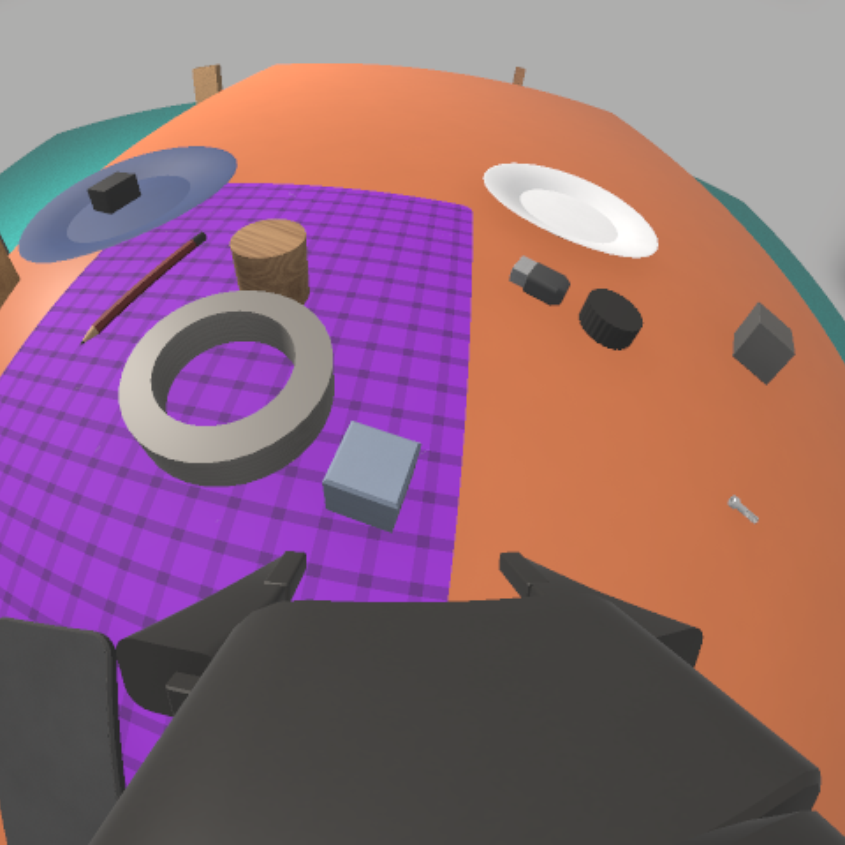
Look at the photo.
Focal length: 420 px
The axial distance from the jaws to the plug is five inches.
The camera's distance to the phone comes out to four inches.
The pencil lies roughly ten inches from the fingertips.
